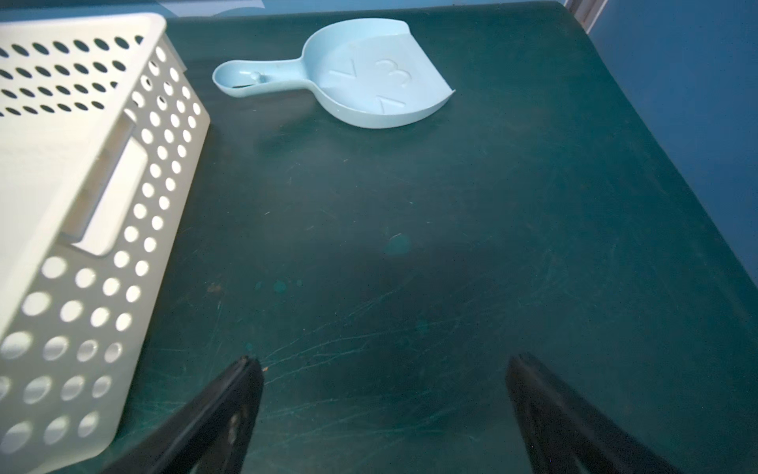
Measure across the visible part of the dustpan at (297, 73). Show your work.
Real size ≈ 21.4 cm
Edges: (212, 73), (440, 73)
Size in pixels = 440 - 212 = 228 px
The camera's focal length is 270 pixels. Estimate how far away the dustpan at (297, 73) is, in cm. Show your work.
Depth = focal length × real size / size in pixels = 270 × 21.4 / 228 = 25.3 cm
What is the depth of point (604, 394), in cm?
15.8
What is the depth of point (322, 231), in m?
0.205
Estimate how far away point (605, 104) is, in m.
0.274
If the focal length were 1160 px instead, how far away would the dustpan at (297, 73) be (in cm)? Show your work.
Depth = focal length × real size / size in pixels = 1160 × 21.4 / 228 = 108.9 cm
